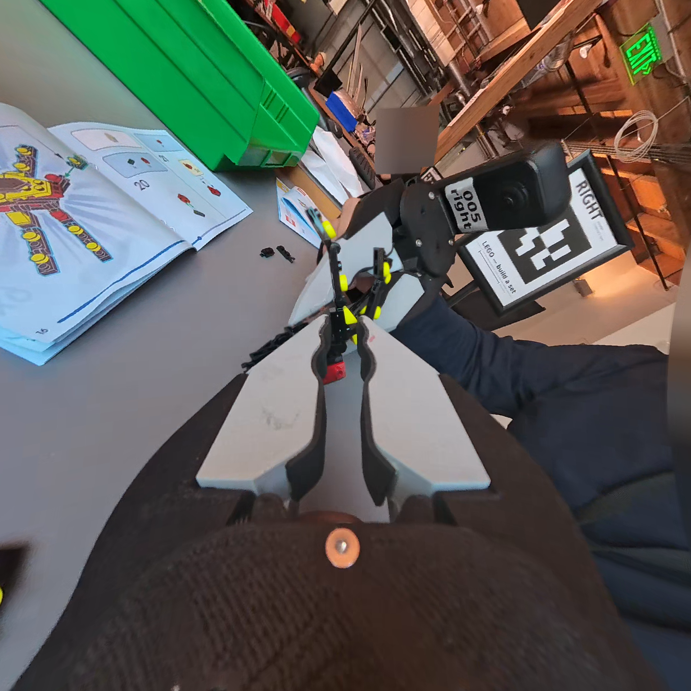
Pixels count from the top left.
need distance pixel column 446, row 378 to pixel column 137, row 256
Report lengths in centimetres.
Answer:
Looks like 16.4 cm.
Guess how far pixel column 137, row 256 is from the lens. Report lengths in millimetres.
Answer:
I'd say 153 mm.
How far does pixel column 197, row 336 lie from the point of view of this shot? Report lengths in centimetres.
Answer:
17.1 cm, roughly.
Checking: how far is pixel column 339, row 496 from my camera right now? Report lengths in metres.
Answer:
Roughly 0.180 m from the viewpoint.
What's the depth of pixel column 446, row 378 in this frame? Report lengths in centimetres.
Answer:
The camera is 9.3 cm from pixel column 446, row 378.
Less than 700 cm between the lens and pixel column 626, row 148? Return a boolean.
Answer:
True
